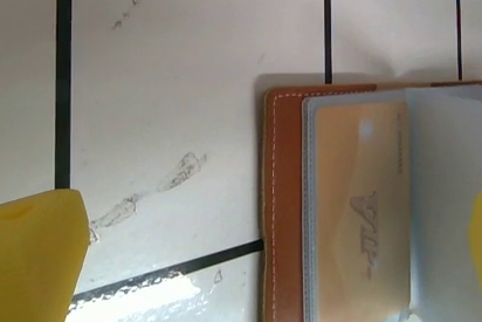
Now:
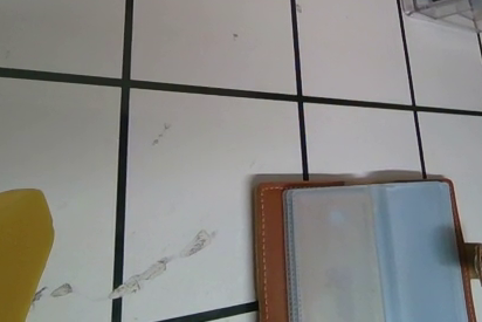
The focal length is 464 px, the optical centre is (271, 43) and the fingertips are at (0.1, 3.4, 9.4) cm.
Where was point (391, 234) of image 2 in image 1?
[424, 150]
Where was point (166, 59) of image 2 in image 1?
out of view
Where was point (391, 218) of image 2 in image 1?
[425, 129]
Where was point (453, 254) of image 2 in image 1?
out of view
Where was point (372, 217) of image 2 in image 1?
[406, 130]
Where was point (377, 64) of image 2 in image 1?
out of view
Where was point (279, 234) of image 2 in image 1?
[294, 155]
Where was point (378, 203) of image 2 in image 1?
[413, 112]
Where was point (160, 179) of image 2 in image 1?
[126, 83]
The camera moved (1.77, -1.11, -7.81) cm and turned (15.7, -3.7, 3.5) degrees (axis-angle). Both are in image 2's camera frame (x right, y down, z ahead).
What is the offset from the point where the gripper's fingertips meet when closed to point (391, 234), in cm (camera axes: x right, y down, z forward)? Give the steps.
In image 1: (424, 150)
Lens distortion: small
Corrected for the turn = (424, 150) rotated by (-15.7, 3.7, -3.5) degrees = (488, 289)
Parallax in x = 488 - 391 = 97 px
Pixels from centre = 488 - 271 = 217 px
Depth = (focal length × move right - pixels from centre × move ahead) / parallax = (464 × 1.77 - 217 × (-7.81)) / 97 = (821.28 - (-1694.77)) / 97 = 2516.05 / 97 = 25.9 cm
Right of the camera = (x - centre x) × depth / focal length = (391 - 271) × 25.9 / 464 = 6.7 cm
Down from the camera = (y - centre y) × depth / focal length = (234 - 43) × 25.9 / 464 = 10.7 cm
From the fingertips = (right, down, depth) - fingertips = (6.7, 10.7, 25.9) - (0.1, 3.4, 9.4) = (6.6, 7.3, 16.5) cm
Between the fingers? no
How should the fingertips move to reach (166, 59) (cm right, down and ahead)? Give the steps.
In image 1: out of view, so can't triangulate
Depth by eye ≈ 22.4 cm
Right of the camera = (x - centre x) × depth / focal length = (166 - 271) × 22.4 / 464 = -5.1 cm
Down from the camera = (y - centre y) × depth / focal length = (59 - 43) × 22.4 / 464 = 0.8 cm
From the fingertips = (right, down, depth) - fingertips = (-5.1, 0.8, 22.4) - (0.1, 3.4, 9.4) = (-5.2, -2.6, 13.0) cm
Between the fingers? no
